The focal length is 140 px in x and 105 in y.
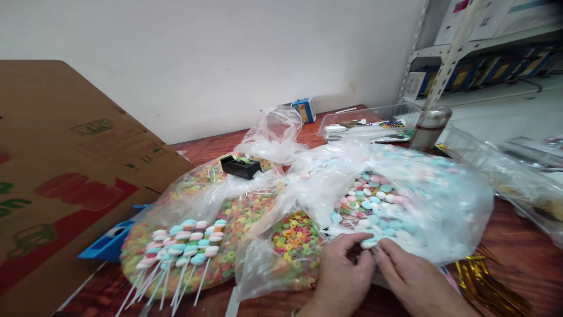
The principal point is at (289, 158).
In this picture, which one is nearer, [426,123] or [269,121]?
[426,123]

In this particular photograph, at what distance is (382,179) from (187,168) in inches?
35.04

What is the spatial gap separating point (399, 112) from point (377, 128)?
212 millimetres

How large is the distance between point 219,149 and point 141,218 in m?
0.63

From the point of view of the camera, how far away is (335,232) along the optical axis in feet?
1.05

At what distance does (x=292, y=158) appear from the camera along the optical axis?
487mm

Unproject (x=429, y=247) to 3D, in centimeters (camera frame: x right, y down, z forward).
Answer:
(26.3, 22.3, 26.0)

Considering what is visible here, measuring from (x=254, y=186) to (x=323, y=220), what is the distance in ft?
0.71

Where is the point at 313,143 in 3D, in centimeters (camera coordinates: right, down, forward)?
(12.6, -10.1, 73.5)

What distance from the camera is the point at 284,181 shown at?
1.503ft

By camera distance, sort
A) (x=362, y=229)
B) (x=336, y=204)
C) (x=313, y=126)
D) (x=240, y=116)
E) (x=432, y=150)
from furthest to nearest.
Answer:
(x=240, y=116), (x=313, y=126), (x=432, y=150), (x=336, y=204), (x=362, y=229)

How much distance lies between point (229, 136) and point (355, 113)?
0.98 m

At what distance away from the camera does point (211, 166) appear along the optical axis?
547 mm

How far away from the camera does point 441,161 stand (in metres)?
0.38

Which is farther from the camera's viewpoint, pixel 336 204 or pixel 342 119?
pixel 342 119

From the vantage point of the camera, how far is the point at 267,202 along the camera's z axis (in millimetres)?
399

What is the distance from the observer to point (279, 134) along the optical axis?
695 millimetres

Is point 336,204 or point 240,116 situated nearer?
point 336,204

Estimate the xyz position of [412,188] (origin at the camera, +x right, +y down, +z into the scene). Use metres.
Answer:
(0.288, 0.094, 0.326)

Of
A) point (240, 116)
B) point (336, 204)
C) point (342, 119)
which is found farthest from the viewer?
point (240, 116)

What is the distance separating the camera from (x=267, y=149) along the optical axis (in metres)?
0.48

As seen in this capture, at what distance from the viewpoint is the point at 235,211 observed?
0.38 meters

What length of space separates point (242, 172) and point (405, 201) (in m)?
0.47
